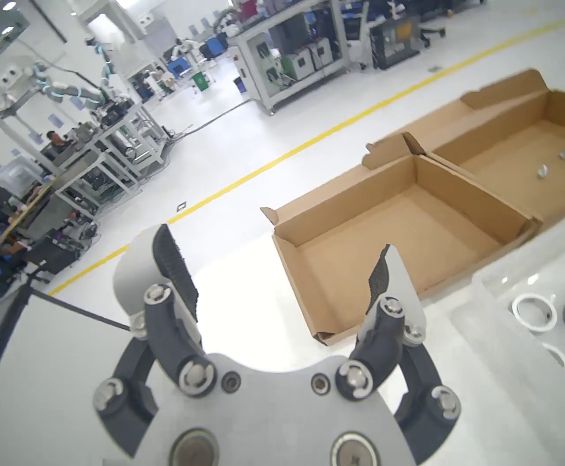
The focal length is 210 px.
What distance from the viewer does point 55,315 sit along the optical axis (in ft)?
1.390

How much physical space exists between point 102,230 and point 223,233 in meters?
2.214

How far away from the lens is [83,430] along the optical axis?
34.9 centimetres

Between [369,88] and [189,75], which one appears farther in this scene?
[189,75]

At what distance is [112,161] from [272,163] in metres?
2.579

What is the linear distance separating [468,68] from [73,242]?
4780 millimetres

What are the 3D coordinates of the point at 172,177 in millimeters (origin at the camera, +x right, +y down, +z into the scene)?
(-1429, -820, 2888)

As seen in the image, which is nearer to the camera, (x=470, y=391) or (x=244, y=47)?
(x=470, y=391)

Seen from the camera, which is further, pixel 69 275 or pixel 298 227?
pixel 69 275

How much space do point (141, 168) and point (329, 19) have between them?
3.378 m

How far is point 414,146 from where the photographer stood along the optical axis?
0.404 meters

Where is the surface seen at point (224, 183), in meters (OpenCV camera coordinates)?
(-0.543, -0.558, 2.219)

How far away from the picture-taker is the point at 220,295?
18.12 inches

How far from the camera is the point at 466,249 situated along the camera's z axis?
0.315 metres

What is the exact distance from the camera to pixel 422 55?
7.187 feet

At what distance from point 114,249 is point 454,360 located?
2.909 m

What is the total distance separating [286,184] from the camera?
1783 mm

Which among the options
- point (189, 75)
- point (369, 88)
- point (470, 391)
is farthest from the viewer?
point (189, 75)

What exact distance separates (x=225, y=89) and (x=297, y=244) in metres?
5.493

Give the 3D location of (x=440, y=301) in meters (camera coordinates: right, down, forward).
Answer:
(0.236, 0.093, 0.292)

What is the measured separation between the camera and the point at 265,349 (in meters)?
0.354

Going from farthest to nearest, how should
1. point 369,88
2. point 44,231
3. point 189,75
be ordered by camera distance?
point 189,75
point 44,231
point 369,88

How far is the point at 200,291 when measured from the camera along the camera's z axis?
1.614 feet
